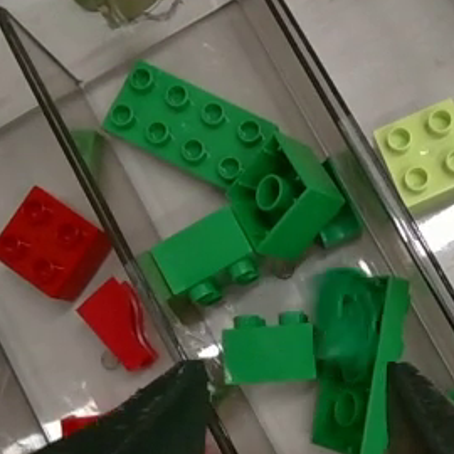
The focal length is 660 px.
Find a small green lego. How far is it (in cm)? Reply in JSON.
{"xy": [172, 118], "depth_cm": 25.3}
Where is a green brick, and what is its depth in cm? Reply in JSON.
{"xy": [205, 256], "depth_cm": 22.7}
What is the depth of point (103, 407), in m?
0.26
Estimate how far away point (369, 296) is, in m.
0.23
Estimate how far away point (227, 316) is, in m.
0.26
